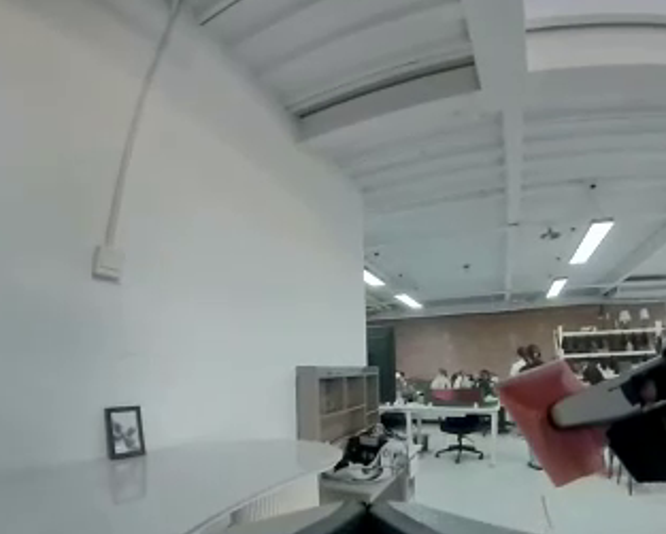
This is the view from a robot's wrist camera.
Q: Any idea how far point 264,403 is from point 211,139? [m] Number only.
A: 1.23
Q: which is nearer, point 475,494 or point 264,403
A: point 264,403
Q: Need the farther of point 469,362 and point 388,464 from the camera.
A: point 469,362
Q: What is the true 3D distance from point 392,447 to point 439,218? [m] Number only.
A: 2.52
Q: Along the viewing direction, how far away is point 211,139? [m] Number only.
A: 1.43
